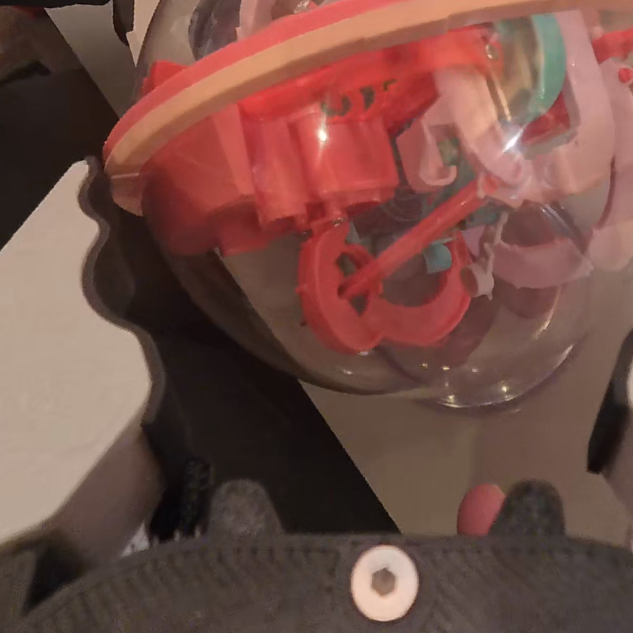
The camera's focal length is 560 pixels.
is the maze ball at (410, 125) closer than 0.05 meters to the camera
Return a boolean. false
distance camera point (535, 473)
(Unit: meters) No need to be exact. 0.23 meters
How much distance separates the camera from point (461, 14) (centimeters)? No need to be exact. 8 centimeters
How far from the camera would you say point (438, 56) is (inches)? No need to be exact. 4 inches
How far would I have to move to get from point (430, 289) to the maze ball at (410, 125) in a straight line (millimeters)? 37 millimeters
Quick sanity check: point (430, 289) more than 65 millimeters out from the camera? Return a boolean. true
